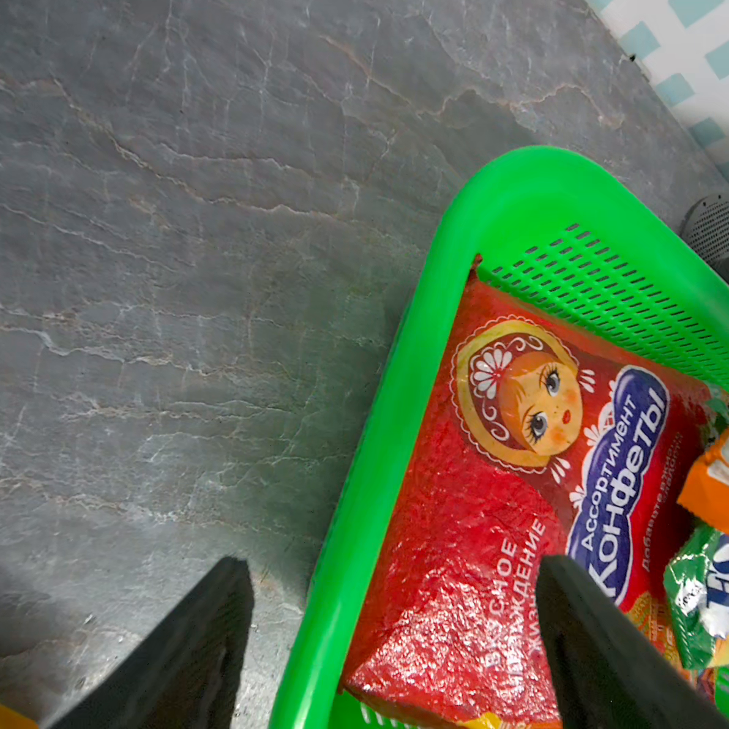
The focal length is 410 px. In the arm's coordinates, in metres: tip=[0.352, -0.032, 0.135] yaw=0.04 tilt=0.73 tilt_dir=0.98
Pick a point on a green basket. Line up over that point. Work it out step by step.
Green basket: pixel (575, 248)
Spot straight below the gripper: (333, 537)
Gap right in the picture ≈ 0.128 m
Gap up in the picture ≈ 0.109 m
Picture right, in the arm's axes = (cos(yaw), sin(yaw)) = (cos(0.04), sin(0.04)) = (0.999, 0.040)
Picture up, in the arm's axes = (-sin(yaw), cos(yaw)) = (-0.040, 0.999)
Move = gap right × picture right + gap up × picture up = 0.128 × (0.999, 0.040) + 0.109 × (-0.040, 0.999) = (0.124, 0.114) m
New position = tip + move = (0.352, -0.032) + (0.124, 0.114) = (0.476, 0.082) m
Distance to move = √(0.124² + 0.114²) = 0.168 m
Lined up already (within 0.02 m)? 0.168 ≥ 0.02, so no
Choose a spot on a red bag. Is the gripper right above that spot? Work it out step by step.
Red bag: pixel (563, 434)
Spot straight below the gripper: (333, 537)
Gap right in the picture ≈ 0.128 m
Gap up in the picture ≈ 0.023 m
Picture right, in the arm's axes = (cos(yaw), sin(yaw)) = (cos(0.04), sin(0.04)) = (0.999, 0.040)
Picture up, in the arm's axes = (-sin(yaw), cos(yaw)) = (-0.040, 0.999)
Move = gap right × picture right + gap up × picture up = 0.128 × (0.999, 0.040) + 0.023 × (-0.040, 0.999) = (0.127, 0.028) m
New position = tip + move = (0.352, -0.032) + (0.127, 0.028) = (0.479, -0.004) m
Distance to move = √(0.127² + 0.028²) = 0.130 m
Lined up (within 0.02 m)? 0.130 ≥ 0.02, so no
